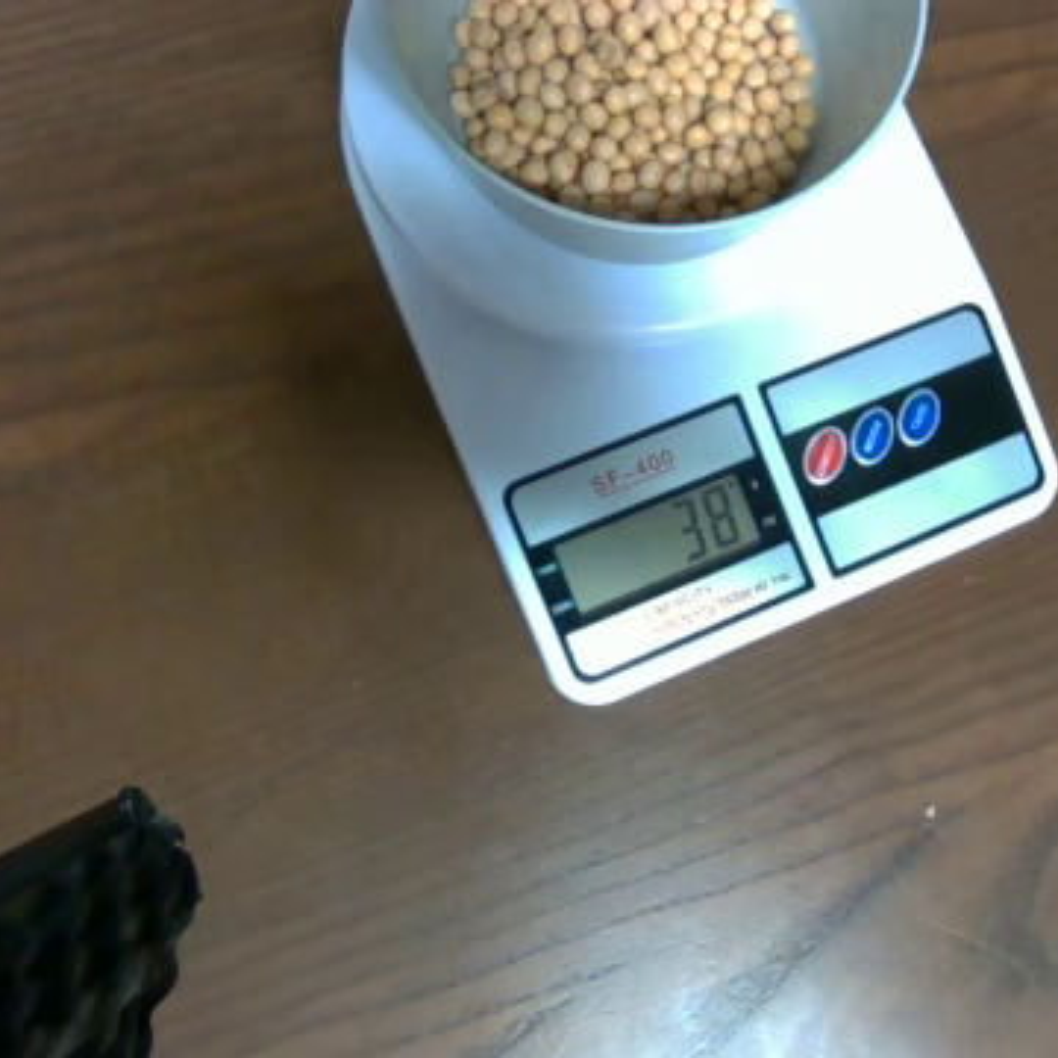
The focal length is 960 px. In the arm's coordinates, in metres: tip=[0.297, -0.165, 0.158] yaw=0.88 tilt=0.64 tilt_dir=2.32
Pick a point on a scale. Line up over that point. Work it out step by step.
Scale: pixel (742, 415)
Spot straight below the gripper: (576, 760)
Error right in the picture: about 0.041 m
Error up in the picture: about 0.091 m
Picture right, in the arm's axes = (cos(yaw), sin(yaw)) = (cos(0.88), sin(0.88)) = (0.637, 0.771)
Picture up, in the arm's axes = (-sin(yaw), cos(yaw)) = (-0.771, 0.637)
Move = error right * picture right + error up * picture up = 0.041 * (0.637, 0.771) + 0.091 * (-0.771, 0.637) = (-0.044, 0.090) m
Target = tip + move = (0.297, -0.165) + (-0.044, 0.090) = (0.253, -0.075) m
Length of the move = sqrt((-0.044)^2 + 0.090^2) = 0.100 m
Already lined up (within 0.02 m)? 0.100 >= 0.02, so no
